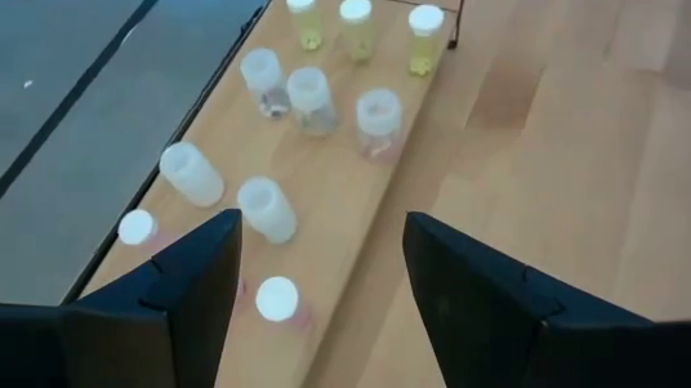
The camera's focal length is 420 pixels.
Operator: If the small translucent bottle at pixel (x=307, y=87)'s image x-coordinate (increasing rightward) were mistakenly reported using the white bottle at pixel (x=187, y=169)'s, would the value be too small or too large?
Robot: too small
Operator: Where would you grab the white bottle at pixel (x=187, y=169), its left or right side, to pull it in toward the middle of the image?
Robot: right
